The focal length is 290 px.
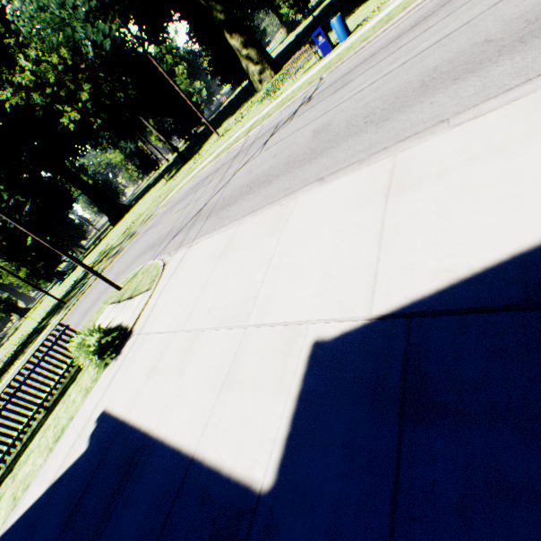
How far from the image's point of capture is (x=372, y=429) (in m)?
2.45

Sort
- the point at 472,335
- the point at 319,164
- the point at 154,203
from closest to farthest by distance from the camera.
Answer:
the point at 472,335
the point at 319,164
the point at 154,203

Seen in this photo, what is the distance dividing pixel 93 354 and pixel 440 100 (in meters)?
9.73

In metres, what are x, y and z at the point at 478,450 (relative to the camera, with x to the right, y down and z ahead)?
(1.40, 1.21, 1.94)

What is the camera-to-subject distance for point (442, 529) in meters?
1.81

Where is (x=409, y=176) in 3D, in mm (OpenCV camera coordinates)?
(2029, -1378, 4256)

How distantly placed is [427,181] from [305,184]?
3118 millimetres

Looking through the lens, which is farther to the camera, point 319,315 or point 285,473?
point 319,315

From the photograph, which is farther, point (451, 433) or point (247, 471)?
point (247, 471)

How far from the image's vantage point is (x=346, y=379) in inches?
114

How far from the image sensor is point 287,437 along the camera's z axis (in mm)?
2911

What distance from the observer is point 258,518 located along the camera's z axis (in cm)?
258

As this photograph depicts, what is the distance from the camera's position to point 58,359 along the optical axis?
9344mm

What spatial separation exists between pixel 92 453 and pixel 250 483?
4186 millimetres

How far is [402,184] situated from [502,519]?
375 centimetres

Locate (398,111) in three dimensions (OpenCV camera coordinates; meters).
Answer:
(2.57, -3.20, 5.90)

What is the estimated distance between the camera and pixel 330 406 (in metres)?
2.82

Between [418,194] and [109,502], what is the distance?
614cm

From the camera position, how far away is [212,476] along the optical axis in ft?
10.5

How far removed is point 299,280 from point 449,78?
4736mm

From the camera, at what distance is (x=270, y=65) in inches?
1059

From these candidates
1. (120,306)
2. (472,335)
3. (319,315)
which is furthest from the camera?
(120,306)

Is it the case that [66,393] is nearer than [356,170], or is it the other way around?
[356,170]
